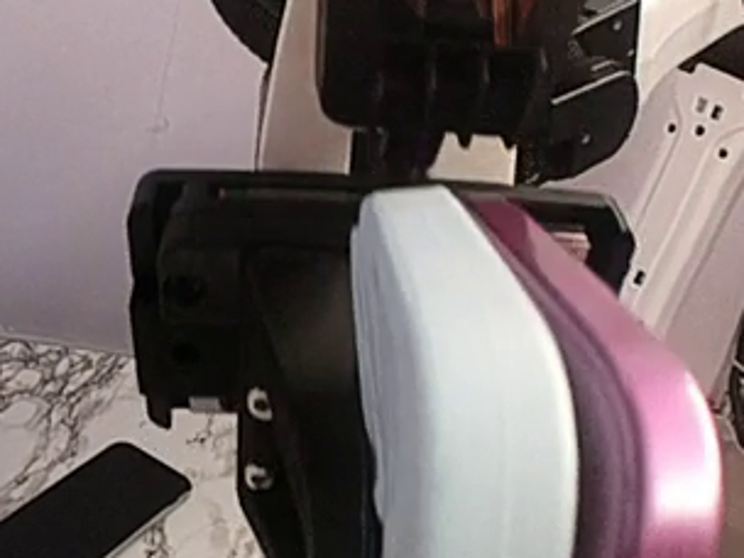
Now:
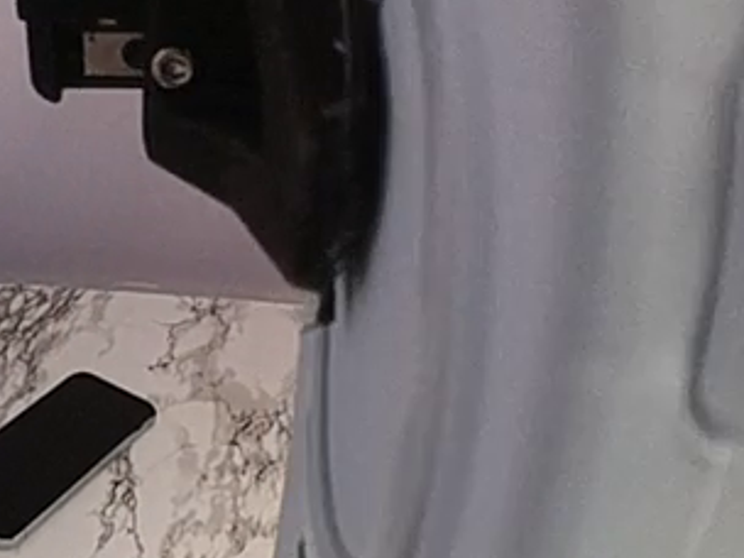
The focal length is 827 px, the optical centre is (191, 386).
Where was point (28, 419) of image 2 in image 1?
[69, 484]
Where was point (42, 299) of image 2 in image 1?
[87, 365]
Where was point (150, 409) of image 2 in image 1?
[186, 483]
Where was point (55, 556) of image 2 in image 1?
out of view
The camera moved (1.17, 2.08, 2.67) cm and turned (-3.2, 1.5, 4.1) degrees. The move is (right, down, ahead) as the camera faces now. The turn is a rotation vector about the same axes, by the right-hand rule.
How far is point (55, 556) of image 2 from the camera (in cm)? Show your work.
Same point in image 1: out of view, so can't triangulate
Estimated depth ≈ 45.1 cm
